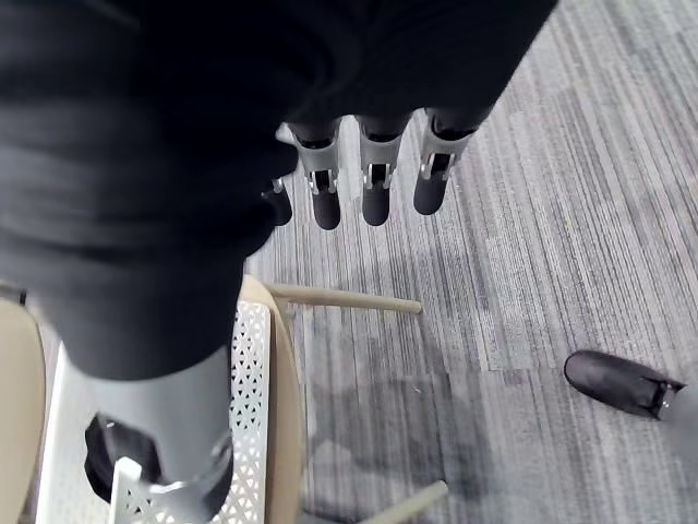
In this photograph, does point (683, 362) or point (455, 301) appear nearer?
point (683, 362)

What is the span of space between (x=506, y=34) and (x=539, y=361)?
1.898 ft

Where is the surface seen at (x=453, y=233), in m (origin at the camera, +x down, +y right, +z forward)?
(-0.085, 0.224, 0.642)

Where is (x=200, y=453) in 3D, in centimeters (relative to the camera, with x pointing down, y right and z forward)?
(3.6, -2.7, 7.2)

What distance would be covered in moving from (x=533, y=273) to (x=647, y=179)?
195mm

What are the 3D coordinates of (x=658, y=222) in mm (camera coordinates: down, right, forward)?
(-78, 453, 477)

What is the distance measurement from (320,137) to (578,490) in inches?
24.14

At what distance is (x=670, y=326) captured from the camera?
453 millimetres

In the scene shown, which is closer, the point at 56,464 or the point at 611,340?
the point at 56,464

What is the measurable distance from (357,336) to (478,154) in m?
0.427

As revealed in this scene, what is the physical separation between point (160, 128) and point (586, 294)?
0.619 m

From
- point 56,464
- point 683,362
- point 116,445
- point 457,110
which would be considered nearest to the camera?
point 116,445

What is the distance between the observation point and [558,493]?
49.8 centimetres

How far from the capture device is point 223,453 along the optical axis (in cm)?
7.7

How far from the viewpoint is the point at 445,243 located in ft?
2.123

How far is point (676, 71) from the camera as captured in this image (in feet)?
1.610

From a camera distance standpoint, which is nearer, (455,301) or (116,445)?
(116,445)

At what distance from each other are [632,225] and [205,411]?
63.2 centimetres

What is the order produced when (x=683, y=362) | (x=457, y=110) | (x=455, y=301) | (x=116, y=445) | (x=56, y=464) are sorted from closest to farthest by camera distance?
(x=116, y=445) → (x=457, y=110) → (x=56, y=464) → (x=683, y=362) → (x=455, y=301)

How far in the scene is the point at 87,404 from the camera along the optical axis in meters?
0.307

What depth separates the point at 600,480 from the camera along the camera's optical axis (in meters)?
0.472

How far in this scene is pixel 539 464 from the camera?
51.6 centimetres

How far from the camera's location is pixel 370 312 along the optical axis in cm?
72.5
